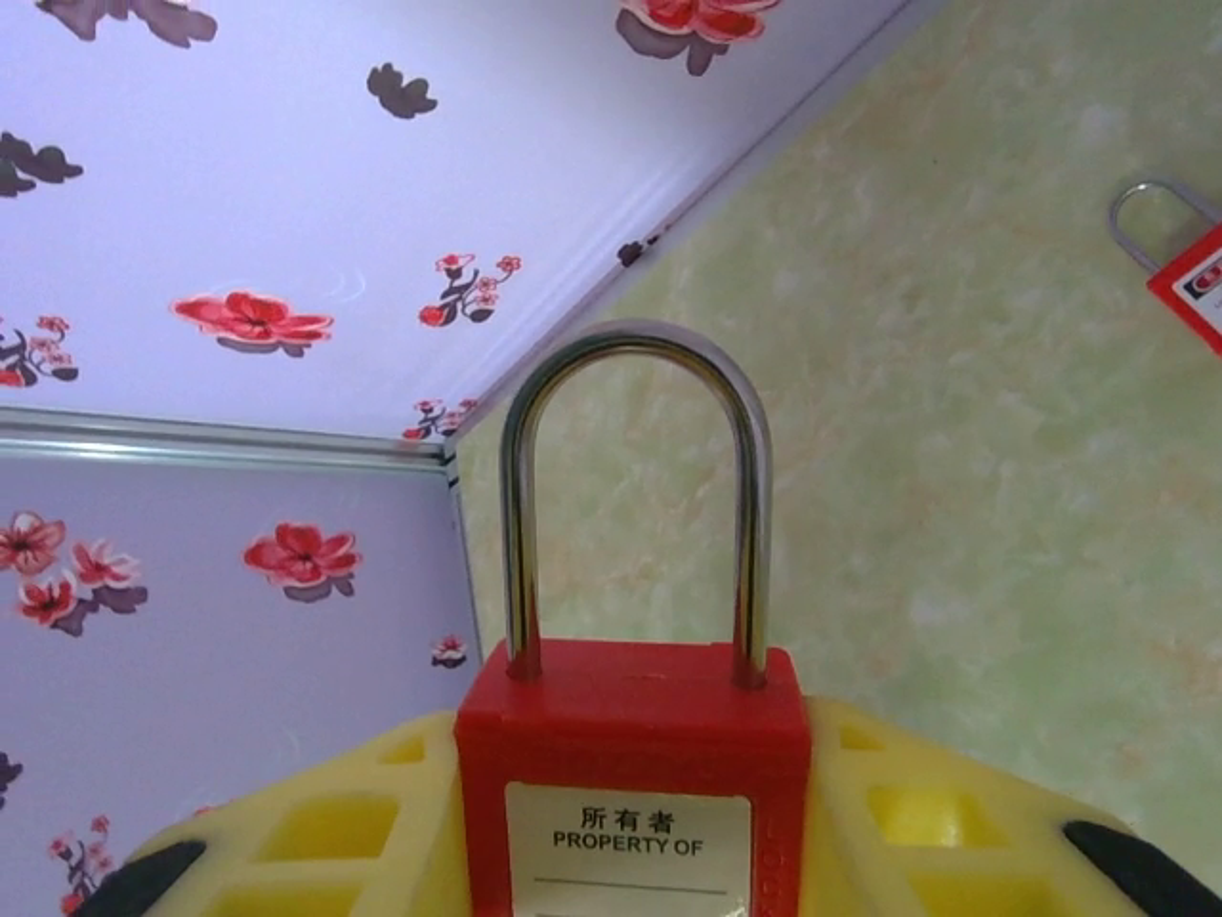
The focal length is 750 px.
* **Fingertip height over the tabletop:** 31.7 centimetres
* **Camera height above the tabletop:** 37.8 centimetres
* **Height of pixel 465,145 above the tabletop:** 16.7 centimetres
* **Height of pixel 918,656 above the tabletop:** 0.0 centimetres
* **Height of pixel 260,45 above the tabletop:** 29.6 centimetres
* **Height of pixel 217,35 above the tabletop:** 31.6 centimetres
